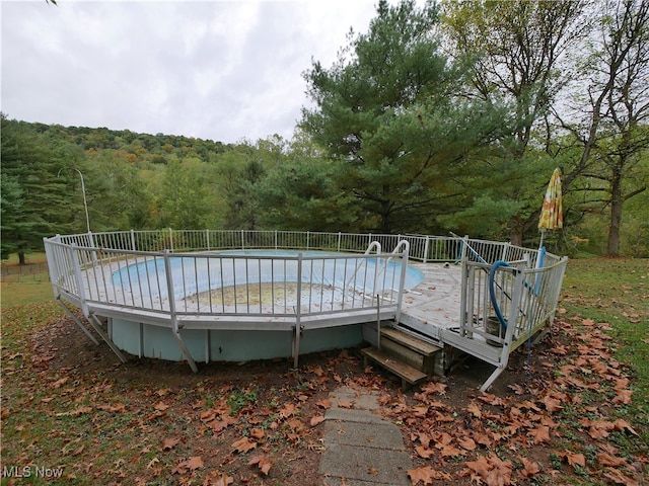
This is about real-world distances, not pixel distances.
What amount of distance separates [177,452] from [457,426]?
2.55m

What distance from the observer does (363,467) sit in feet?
6.95

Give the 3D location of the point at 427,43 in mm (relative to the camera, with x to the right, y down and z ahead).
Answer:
(3438, -6690, 9039)

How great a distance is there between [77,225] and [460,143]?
24.9 metres

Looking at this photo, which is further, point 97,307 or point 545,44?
point 545,44

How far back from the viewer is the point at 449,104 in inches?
390

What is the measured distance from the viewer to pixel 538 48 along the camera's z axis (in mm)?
11008

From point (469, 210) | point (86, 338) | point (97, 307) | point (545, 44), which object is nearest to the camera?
point (97, 307)

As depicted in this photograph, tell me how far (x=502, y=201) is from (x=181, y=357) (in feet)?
31.1

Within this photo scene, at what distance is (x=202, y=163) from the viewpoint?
25562 mm

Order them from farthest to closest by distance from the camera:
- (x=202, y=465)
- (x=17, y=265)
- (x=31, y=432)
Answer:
(x=17, y=265) → (x=31, y=432) → (x=202, y=465)

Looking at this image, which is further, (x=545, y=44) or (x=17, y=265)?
(x=17, y=265)

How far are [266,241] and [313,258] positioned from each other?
23.6ft

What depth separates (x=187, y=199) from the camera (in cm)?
1709

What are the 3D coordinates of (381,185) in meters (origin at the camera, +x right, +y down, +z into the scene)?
(2.16, -2.16, 10.19)

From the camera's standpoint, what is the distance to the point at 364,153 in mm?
9141

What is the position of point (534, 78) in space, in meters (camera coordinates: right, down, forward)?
(8.86, -6.94, 11.40)

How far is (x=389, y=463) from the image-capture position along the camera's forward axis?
7.07ft

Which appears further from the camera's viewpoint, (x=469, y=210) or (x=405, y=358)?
(x=469, y=210)

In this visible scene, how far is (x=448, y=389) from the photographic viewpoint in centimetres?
305

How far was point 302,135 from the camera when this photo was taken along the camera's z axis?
68.2ft

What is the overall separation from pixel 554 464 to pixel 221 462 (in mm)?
2620

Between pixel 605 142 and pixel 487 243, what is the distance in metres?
10.5
